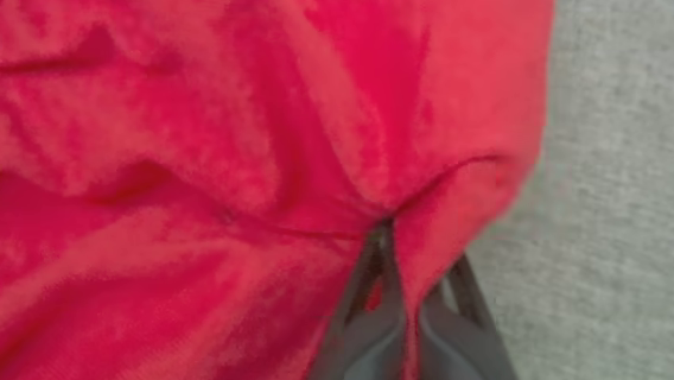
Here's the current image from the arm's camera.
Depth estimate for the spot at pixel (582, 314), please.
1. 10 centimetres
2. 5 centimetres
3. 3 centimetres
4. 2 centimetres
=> 1
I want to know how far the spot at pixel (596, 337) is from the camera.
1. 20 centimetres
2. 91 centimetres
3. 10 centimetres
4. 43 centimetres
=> 3
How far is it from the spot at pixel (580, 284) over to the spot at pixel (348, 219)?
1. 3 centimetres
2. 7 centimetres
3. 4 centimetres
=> 3
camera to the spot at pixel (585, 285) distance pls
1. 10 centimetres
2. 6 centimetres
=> 1
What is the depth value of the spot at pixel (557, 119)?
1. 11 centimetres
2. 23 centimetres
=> 1
